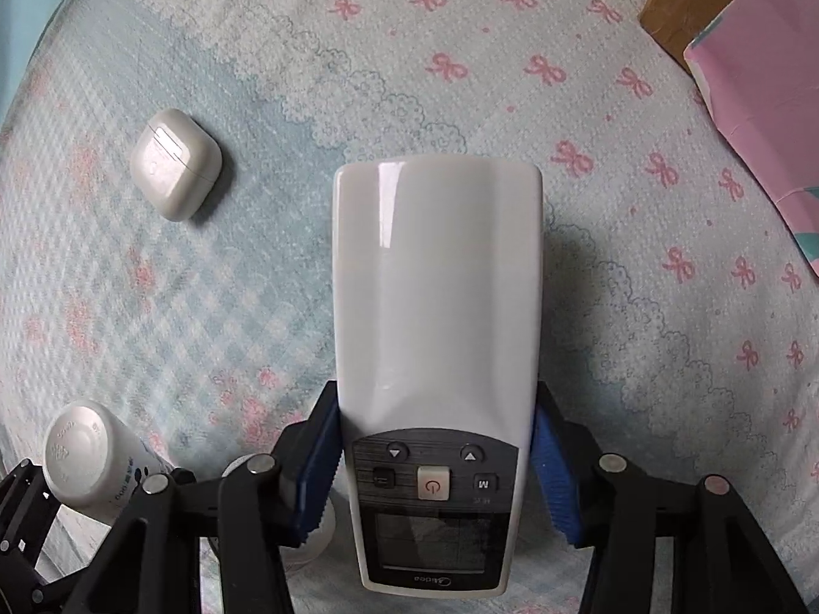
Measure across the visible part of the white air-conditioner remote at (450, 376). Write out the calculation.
Real span: about 5.4 cm
Edge pixels: (337, 374), (536, 378)
Span in the image = sqrt((536 - 337)^2 + (378 - 374)^2) = 199 px
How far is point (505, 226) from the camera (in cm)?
9.1
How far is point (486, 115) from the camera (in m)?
0.131
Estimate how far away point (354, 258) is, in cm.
9.6
